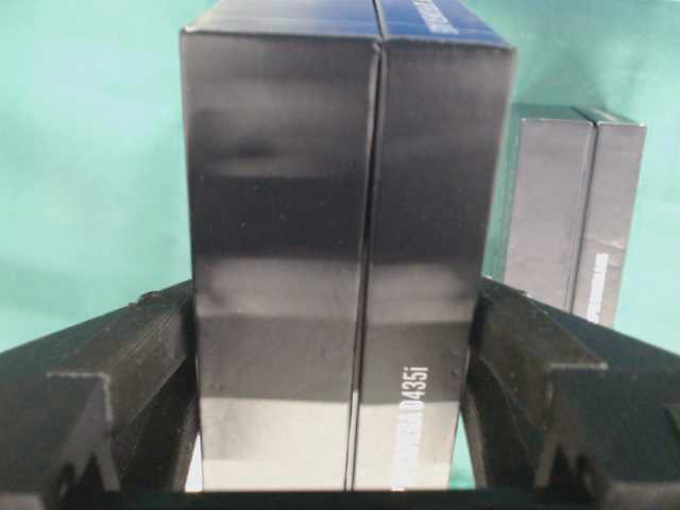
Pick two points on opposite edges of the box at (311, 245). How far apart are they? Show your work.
Actual size ≈ 4.7 cm
Edge pixels: (191, 245), (483, 245)
Size in pixels = 483 - 191 = 292 px
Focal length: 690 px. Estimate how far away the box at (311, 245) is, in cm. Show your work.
Distance = focal length · actual size / size in pixels = 690 · 4.7 / 292 = 11.1 cm
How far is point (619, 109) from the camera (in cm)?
38.4
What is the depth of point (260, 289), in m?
0.114
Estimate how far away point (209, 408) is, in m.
0.125
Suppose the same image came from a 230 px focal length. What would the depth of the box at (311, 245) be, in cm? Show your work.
Distance = focal length · actual size / size in pixels = 230 · 4.7 / 292 = 3.7 cm
